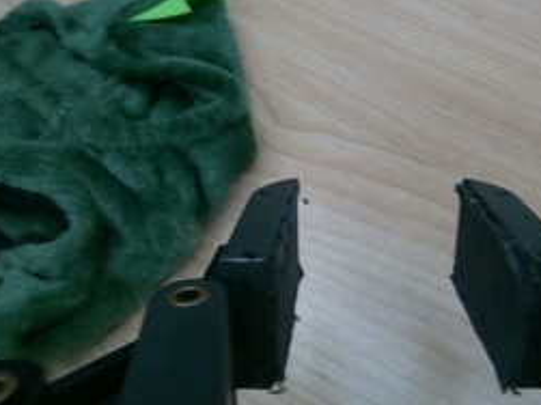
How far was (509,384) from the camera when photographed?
0.244ft

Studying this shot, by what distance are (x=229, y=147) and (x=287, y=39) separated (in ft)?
0.22

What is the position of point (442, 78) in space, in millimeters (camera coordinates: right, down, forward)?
(69, -50, 179)

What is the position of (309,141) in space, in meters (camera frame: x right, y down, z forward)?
(0.015, -0.023, 0.173)

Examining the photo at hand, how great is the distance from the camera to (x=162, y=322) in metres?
0.07

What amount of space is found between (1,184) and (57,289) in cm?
3.8

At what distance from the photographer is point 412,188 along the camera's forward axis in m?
0.15

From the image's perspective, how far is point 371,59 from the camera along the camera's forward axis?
19.0cm

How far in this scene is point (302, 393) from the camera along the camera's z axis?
5.05 inches

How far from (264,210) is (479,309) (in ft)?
0.15

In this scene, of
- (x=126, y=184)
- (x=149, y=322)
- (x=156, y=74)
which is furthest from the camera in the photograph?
(x=156, y=74)

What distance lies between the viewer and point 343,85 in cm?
18.5

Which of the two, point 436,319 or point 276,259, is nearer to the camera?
point 276,259

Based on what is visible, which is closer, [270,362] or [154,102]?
[270,362]

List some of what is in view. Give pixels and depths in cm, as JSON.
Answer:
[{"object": "garment", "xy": [46, 188], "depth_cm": 14.5}]

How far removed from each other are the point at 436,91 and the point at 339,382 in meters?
0.11

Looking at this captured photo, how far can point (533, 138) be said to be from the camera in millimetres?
157

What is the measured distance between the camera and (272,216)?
0.09 metres
